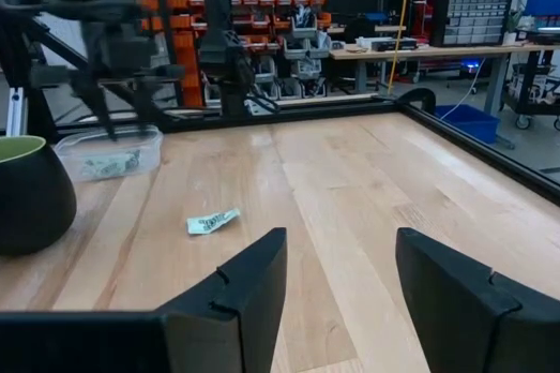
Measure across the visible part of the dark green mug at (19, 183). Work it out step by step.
True size ≈ 12.3 cm
Edge pixels: (19, 136), (19, 254)
Size in pixels = 254 - 136 = 118 px
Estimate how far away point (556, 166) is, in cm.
234.1
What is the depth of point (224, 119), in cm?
70.0
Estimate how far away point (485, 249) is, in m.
0.345
